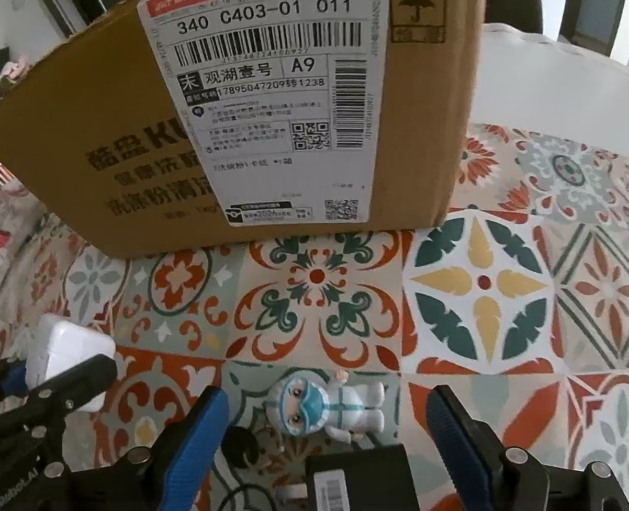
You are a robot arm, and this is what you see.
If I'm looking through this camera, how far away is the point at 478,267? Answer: 16.3 centimeters
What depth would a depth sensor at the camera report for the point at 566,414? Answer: 11.2 centimeters
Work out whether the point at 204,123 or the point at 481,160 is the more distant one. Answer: the point at 481,160
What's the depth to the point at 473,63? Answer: 8.7 centimeters
